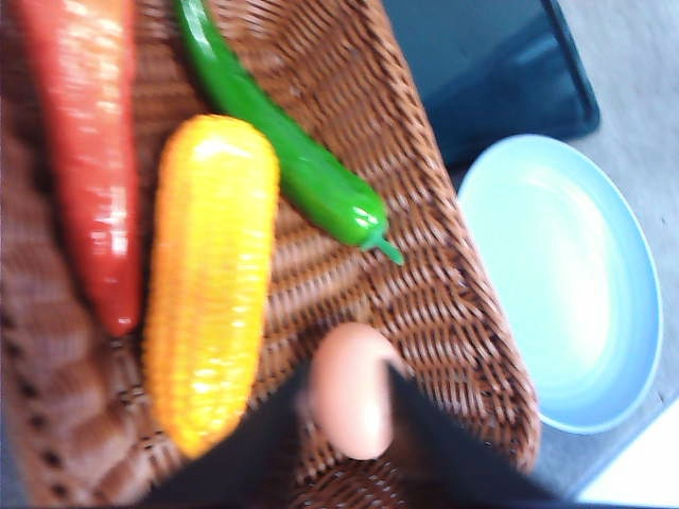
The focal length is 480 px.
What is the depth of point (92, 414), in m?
0.162
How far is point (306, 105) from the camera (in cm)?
27.4
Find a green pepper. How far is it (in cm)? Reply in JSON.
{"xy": [296, 159], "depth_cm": 23.3}
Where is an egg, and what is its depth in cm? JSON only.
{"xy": [351, 390], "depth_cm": 20.5}
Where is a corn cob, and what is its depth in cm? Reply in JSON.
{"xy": [208, 280], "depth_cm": 18.0}
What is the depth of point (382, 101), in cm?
24.6
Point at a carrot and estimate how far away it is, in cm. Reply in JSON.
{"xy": [91, 159], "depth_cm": 18.3}
